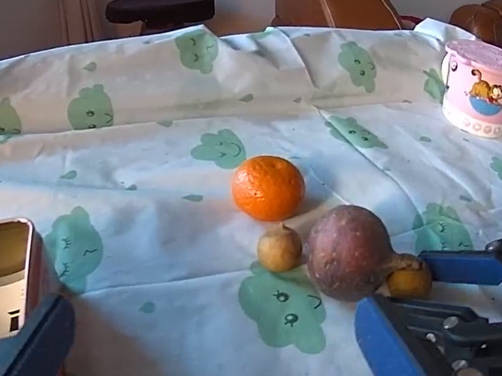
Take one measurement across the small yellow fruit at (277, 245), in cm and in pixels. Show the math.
Real size: about 2.4 cm
Edge pixels: (272, 228), (286, 270)
Apparent size = sqrt((286 - 272)^2 + (270 - 228)^2) = 44 px
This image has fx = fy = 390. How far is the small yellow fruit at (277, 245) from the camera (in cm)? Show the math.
Distance = focal length * real size / apparent size = 390 * 2.4 / 44 = 21.3 cm
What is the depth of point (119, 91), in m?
0.351
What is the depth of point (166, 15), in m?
1.843
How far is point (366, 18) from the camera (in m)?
1.124
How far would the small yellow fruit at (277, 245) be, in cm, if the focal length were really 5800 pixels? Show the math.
Distance = focal length * real size / apparent size = 5800 * 2.4 / 44 = 316.4 cm
